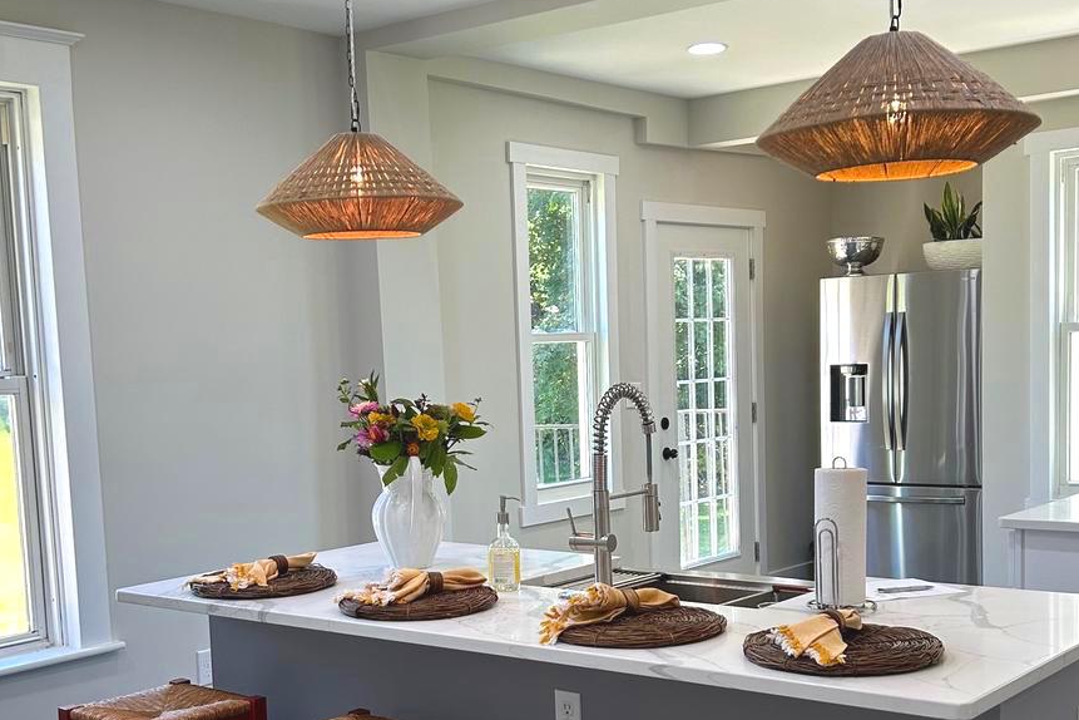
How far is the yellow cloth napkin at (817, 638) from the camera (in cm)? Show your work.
Opposite edges: (772, 634), (861, 629)
True span ≈ 15.8 cm
Span in the image = √((861 - 772)² + (634 - 629)²) = 89 px
Focal length ≈ 1390 px
Depth = focal length × true span / span in the image = 1390 × 15.8 / 89 = 246.8 cm
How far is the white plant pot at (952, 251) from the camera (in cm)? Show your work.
Opposite edges: (923, 257), (983, 252)
True span ≈ 28.2 cm
Span in the image = √((983 - 923)² + (257 - 252)²) = 60 px
Depth = focal length × true span / span in the image = 1390 × 28.2 / 60 = 653.3 cm
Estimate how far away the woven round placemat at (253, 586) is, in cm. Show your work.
Opposite edges: (188, 588), (335, 572)
True span ≈ 35.5 cm
Span in the image = √((335 - 188)² + (588 - 572)²) = 148 px
Depth = focal length × true span / span in the image = 1390 × 35.5 / 148 = 333.4 cm
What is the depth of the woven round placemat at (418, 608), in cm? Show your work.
Opposite edges: (340, 612), (498, 597)
True span ≈ 34.5 cm
Span in the image = √((498 - 340)² + (612 - 597)²) = 159 px
Depth = focal length × true span / span in the image = 1390 × 34.5 / 159 = 301.6 cm
